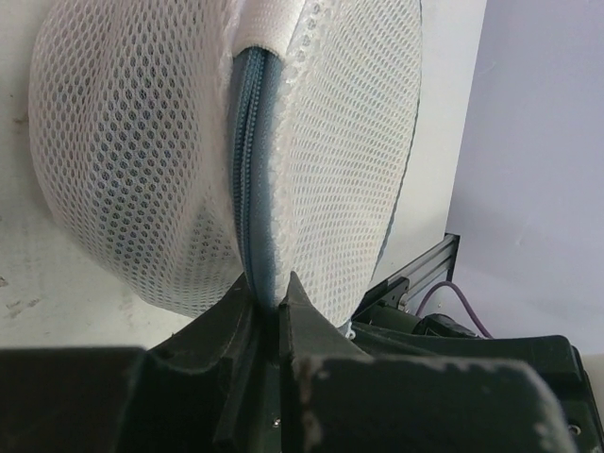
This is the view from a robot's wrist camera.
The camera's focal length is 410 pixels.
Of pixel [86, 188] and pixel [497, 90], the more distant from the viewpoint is pixel [497, 90].
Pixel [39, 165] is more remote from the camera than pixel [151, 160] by 25 mm.
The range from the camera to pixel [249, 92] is 104 mm.
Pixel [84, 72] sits 149 mm from the camera.
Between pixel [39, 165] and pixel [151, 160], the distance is 64 mm.
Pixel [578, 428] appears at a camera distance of 180 mm.
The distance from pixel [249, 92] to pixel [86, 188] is 86 mm.
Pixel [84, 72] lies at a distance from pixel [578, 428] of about 251 mm.
